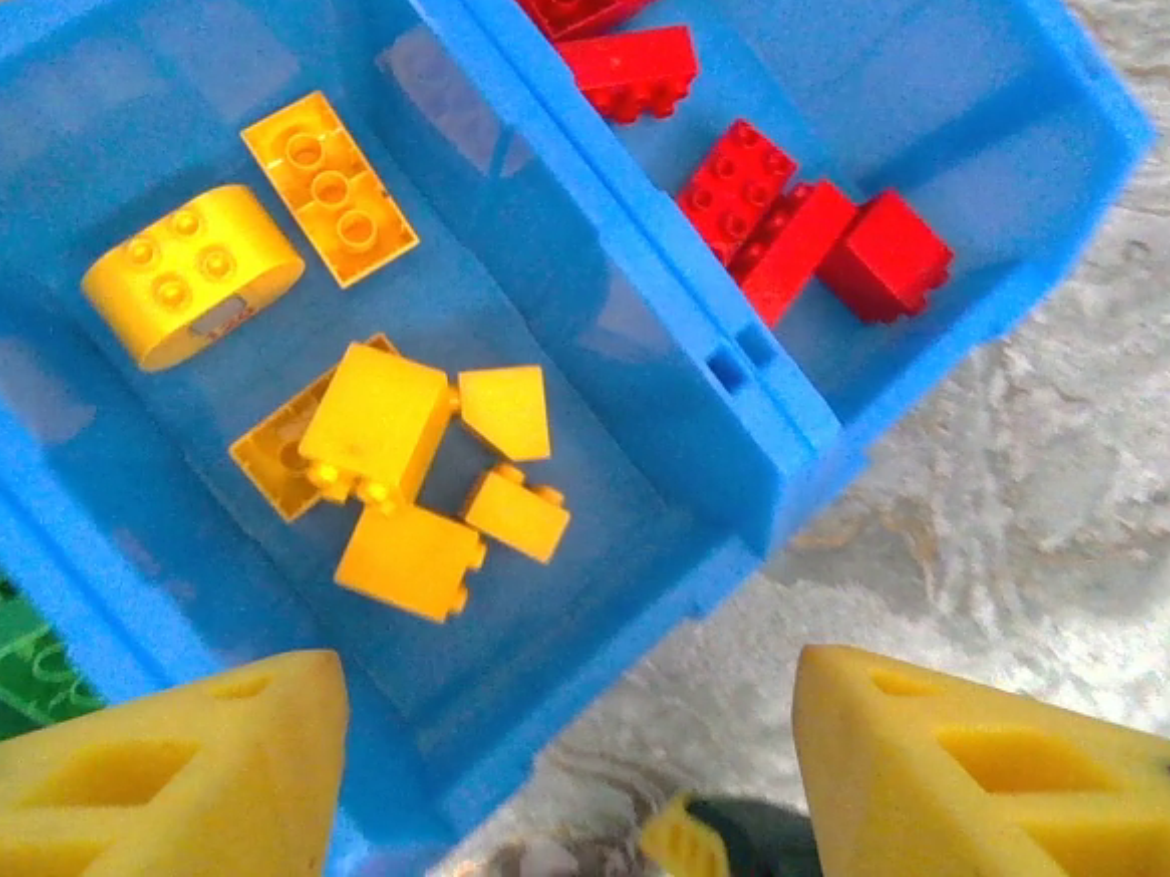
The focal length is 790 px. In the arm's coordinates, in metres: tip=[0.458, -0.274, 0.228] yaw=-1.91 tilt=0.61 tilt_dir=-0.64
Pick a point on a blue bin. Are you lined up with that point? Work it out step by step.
Blue bin: at (896, 45)
Spot straight below the gripper: (461, 573)
Offset right in the image ~ 0.150 m
Offset up in the image ~ 0.184 m
Image right, in the arm's axes = (cos(yaw), sin(yaw)) = (cos(-1.91), sin(-1.91)) = (-0.333, -0.943)
Image up, in the arm's axes = (-sin(yaw), cos(yaw)) = (0.943, -0.333)
Move = offset right * image right + offset up * image up = 0.150 * (-0.333, -0.943) + 0.184 * (0.943, -0.333) = (0.124, -0.203) m
Goal = tip + move = (0.458, -0.274) + (0.124, -0.203) = (0.582, -0.477) m
Distance to move = sqrt(0.124**2 + (-0.203)**2) = 0.238 m
Lined up (within 0.02 m)? 0.238 >= 0.02, so no
